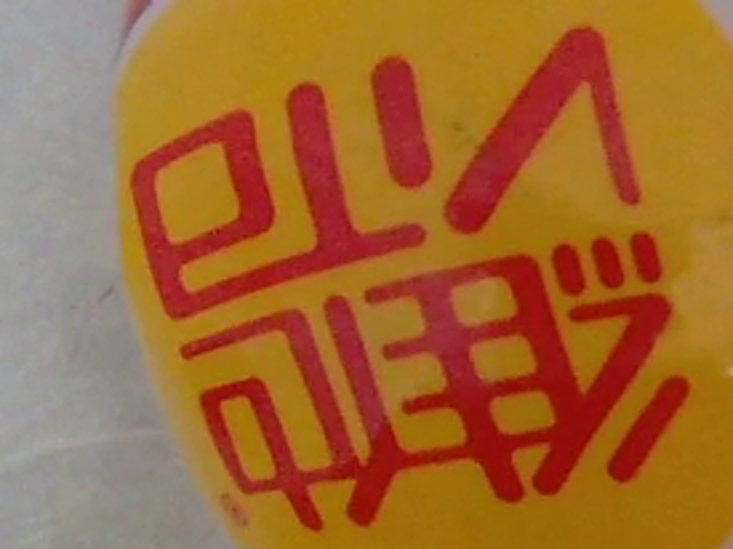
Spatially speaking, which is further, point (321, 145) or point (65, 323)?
point (65, 323)

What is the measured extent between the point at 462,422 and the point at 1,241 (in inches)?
2.78

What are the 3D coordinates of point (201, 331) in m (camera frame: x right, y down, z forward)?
(-0.010, 0.003, 0.064)

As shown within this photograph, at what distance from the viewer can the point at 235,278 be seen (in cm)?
6.1

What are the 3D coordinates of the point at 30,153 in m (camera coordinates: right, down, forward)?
(-0.034, -0.012, 0.113)

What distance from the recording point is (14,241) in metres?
0.112

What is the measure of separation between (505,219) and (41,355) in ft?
0.235

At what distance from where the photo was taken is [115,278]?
0.373ft

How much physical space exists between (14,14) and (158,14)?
54 millimetres

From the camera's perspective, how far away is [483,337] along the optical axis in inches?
2.16

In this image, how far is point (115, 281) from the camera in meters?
0.114

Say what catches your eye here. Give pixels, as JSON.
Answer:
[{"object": "pink-labelled clear plastic bottle", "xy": [529, 158]}]

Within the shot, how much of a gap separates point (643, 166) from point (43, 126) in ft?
0.254

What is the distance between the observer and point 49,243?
0.370 feet

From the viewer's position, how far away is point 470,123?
0.054 meters

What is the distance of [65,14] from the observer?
0.114 m

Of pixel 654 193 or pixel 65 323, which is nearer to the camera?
pixel 654 193
